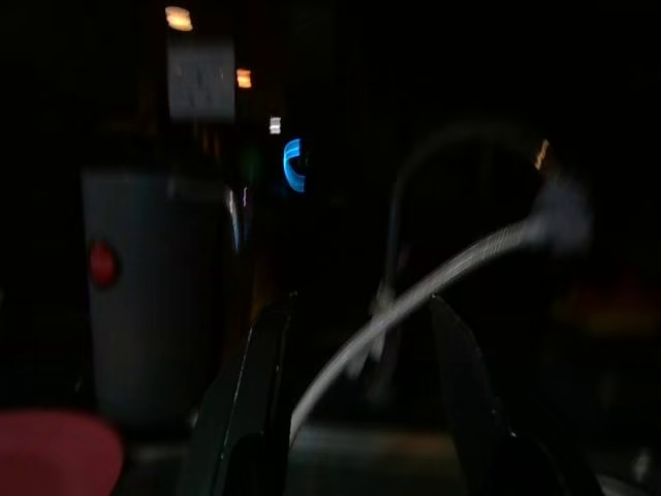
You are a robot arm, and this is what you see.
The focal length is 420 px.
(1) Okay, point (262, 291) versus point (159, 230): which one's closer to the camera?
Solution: point (159, 230)
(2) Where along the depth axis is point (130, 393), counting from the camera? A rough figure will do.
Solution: approx. 40 centimetres
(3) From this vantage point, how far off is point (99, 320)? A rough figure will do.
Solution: approx. 39 centimetres
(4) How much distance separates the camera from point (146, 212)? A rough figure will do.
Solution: approx. 37 centimetres
